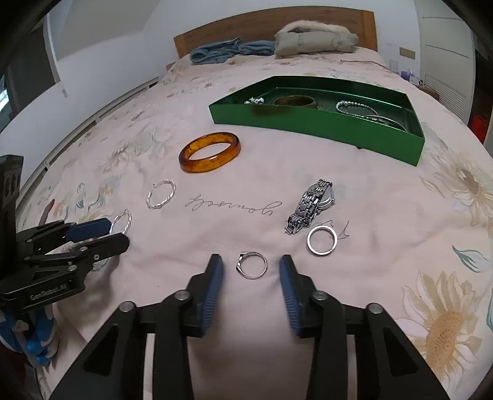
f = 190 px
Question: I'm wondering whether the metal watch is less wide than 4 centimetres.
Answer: Yep.

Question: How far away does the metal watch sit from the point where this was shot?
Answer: 13.8 centimetres.

